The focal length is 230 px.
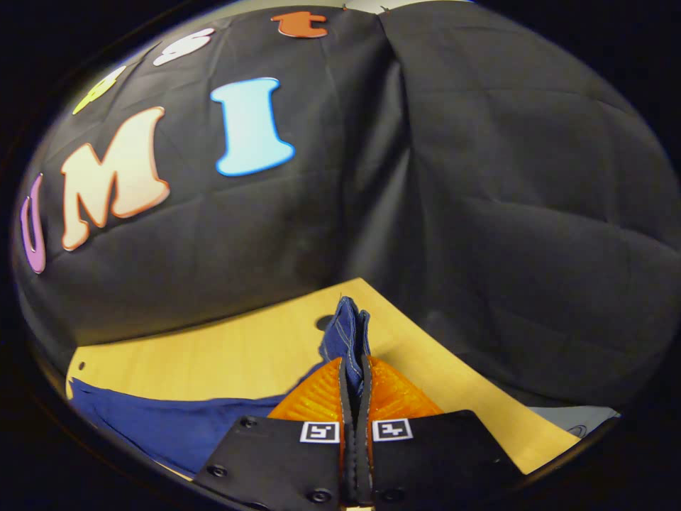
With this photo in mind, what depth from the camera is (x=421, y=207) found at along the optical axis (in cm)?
65.0

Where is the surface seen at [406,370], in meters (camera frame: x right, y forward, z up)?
(0.098, 0.293, -0.197)

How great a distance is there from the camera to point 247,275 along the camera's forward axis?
488mm

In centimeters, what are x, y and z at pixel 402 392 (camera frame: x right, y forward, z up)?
(2.8, 8.5, -7.3)

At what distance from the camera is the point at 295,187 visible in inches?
18.16

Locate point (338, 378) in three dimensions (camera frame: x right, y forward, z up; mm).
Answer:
(-2, 104, -73)

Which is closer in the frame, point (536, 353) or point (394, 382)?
point (394, 382)

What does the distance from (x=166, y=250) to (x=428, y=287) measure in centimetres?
76.0

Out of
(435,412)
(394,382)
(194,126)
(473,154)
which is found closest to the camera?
(435,412)

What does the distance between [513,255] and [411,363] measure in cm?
38.5

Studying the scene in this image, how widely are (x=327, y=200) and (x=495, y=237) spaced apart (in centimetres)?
42.7

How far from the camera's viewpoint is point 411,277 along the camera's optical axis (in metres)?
0.739

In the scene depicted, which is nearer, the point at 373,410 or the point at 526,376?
the point at 373,410

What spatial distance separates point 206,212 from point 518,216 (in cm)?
68.0

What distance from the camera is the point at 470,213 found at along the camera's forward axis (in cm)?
51.0

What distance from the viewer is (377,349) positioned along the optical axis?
35.0 centimetres

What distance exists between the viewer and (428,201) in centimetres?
62.0

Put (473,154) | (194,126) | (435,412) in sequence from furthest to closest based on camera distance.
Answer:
(473,154), (194,126), (435,412)

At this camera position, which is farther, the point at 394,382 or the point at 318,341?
the point at 318,341

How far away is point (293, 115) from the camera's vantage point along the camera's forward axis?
401 mm

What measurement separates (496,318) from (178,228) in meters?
0.814

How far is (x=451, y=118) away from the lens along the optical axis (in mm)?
455

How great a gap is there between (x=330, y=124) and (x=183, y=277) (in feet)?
1.696
